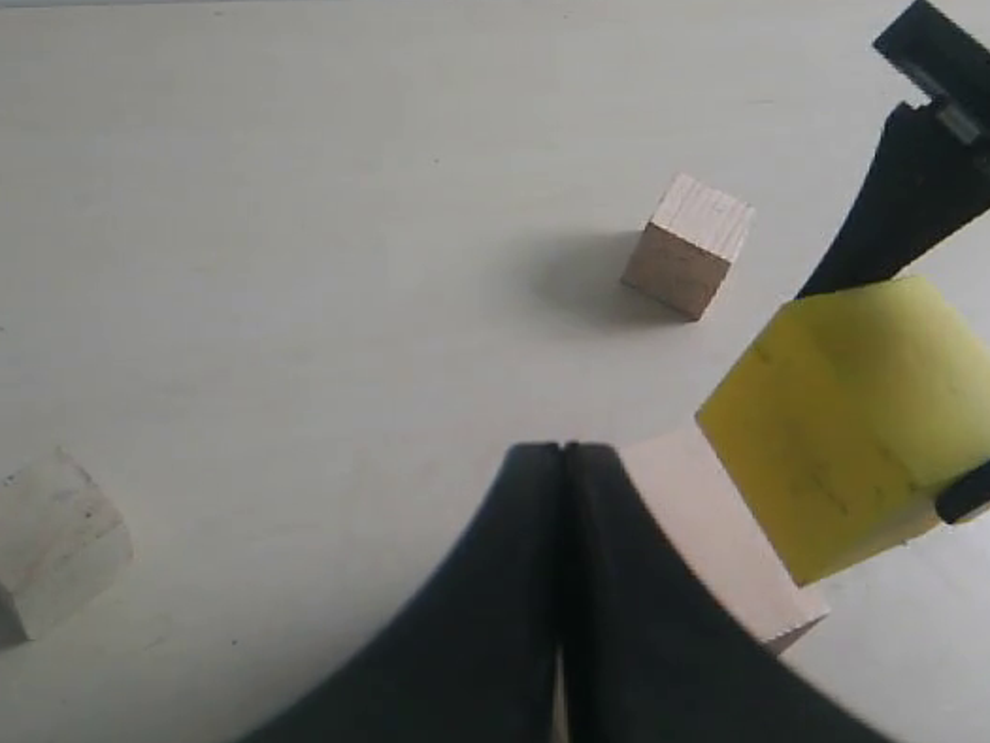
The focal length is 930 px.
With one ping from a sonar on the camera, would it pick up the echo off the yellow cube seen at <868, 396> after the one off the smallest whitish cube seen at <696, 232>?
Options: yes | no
no
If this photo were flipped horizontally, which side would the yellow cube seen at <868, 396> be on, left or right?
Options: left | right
left
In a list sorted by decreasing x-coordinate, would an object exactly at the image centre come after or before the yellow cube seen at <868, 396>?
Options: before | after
after
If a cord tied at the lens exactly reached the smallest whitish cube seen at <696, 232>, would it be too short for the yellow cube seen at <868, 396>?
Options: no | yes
no
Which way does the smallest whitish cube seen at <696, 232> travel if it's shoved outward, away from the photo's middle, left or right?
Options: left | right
right
